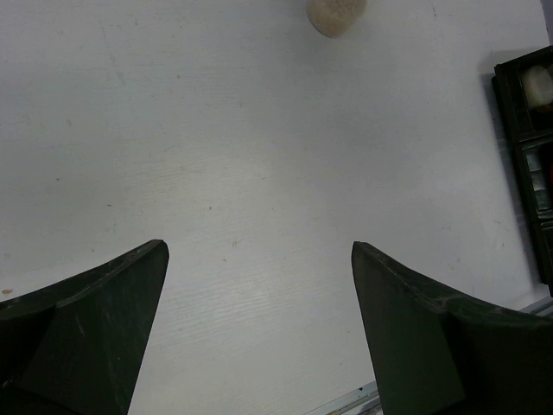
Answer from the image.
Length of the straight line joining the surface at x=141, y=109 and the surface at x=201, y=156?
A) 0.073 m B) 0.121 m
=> A
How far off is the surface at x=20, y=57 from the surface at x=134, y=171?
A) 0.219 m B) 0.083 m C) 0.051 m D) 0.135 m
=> D
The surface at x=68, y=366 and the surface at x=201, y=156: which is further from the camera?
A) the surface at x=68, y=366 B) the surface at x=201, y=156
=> B
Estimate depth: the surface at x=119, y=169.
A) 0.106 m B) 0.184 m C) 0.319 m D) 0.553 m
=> C
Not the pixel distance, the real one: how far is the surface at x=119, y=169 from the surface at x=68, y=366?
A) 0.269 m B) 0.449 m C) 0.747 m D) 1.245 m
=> A
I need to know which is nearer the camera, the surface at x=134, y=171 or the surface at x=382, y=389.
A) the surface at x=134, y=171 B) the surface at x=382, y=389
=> B
